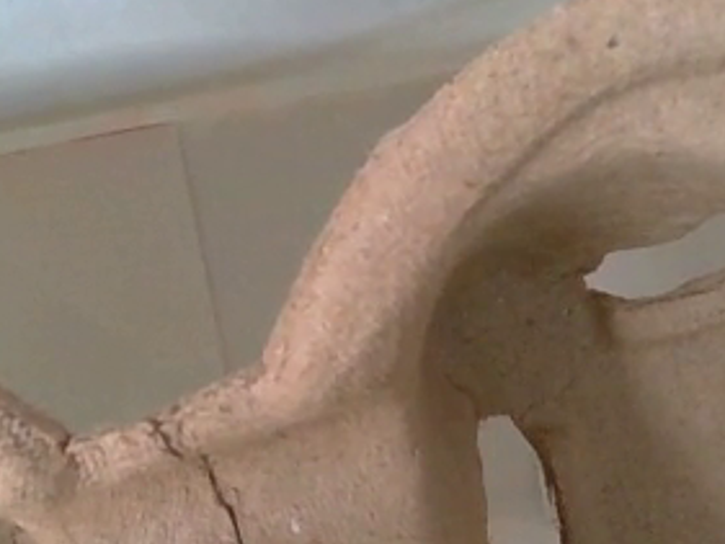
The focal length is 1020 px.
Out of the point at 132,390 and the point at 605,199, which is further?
the point at 132,390

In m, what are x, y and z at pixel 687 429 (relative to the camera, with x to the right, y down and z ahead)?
(0.034, 0.017, 0.107)

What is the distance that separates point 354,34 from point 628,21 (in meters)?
0.174

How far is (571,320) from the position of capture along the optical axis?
0.104 metres

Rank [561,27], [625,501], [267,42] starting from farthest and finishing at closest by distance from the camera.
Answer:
[267,42]
[625,501]
[561,27]

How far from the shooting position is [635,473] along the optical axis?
0.107 m

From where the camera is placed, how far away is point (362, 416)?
7.0 cm

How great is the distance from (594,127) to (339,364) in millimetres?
25

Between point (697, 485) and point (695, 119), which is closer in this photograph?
point (695, 119)

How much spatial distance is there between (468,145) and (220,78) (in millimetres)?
179

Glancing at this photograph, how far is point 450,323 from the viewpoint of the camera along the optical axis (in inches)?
3.90

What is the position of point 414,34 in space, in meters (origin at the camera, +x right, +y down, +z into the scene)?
(0.011, -0.053, 0.235)

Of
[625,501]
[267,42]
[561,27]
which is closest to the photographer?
[561,27]

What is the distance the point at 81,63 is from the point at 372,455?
0.188 meters

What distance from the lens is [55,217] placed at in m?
0.240

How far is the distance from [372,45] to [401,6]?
0.41 inches

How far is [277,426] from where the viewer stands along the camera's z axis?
0.220 feet

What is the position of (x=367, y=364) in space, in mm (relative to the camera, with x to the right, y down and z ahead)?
(0, 6, 67)

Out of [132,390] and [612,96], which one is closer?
[612,96]

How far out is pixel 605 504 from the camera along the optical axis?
0.351ft

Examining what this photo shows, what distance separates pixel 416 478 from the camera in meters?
0.071

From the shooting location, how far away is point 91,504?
2.63 inches

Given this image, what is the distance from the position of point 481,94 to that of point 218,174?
179 mm
